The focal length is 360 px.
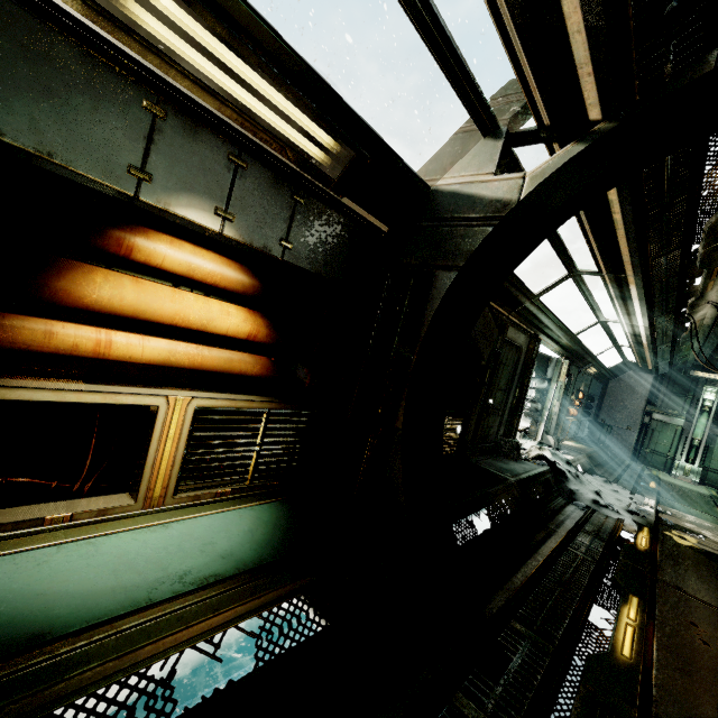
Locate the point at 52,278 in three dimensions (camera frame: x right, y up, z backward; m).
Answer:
(-1.67, 0.44, -1.95)

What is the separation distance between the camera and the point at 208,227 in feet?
7.93

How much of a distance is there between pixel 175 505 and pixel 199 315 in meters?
1.43

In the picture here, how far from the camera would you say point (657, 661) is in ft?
10.3

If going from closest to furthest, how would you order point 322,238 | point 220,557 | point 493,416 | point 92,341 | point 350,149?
point 92,341
point 220,557
point 350,149
point 322,238
point 493,416

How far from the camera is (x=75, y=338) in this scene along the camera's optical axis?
2.10 m

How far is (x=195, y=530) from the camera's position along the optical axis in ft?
8.31

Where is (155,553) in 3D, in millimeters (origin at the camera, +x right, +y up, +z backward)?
(-1251, -1196, -2205)

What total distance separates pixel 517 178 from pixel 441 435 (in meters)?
2.22

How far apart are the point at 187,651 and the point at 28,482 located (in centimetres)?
221

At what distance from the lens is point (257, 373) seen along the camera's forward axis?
9.96 ft

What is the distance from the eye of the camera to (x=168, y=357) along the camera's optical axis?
249 centimetres

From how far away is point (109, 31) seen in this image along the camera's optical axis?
1.73m

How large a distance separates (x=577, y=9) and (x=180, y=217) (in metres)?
2.54

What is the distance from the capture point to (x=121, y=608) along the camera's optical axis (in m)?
1.78

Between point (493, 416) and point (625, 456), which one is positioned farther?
point (625, 456)

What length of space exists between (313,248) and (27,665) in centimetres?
288

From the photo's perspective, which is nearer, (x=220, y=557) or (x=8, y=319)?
(x=8, y=319)

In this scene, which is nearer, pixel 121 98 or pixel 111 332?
pixel 121 98

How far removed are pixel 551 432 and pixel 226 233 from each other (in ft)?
36.1

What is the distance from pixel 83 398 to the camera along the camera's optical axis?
6.95 feet

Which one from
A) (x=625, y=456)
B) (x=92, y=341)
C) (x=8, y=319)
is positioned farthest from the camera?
(x=625, y=456)

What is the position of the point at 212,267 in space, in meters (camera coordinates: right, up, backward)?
(-1.05, 0.65, -2.56)
